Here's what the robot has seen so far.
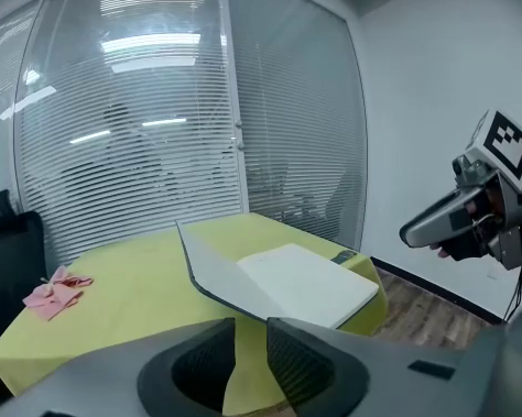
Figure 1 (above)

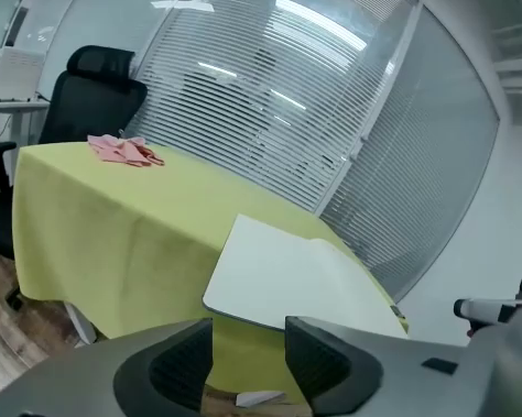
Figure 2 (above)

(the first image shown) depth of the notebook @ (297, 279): 9.2 inches
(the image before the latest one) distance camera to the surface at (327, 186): 43.3 inches
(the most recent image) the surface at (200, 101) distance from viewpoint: 25.3 inches
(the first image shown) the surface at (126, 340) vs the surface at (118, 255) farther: the surface at (118, 255)
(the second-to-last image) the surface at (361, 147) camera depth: 48.6 inches
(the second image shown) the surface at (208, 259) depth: 6.4 inches
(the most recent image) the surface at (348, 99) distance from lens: 25.8 inches
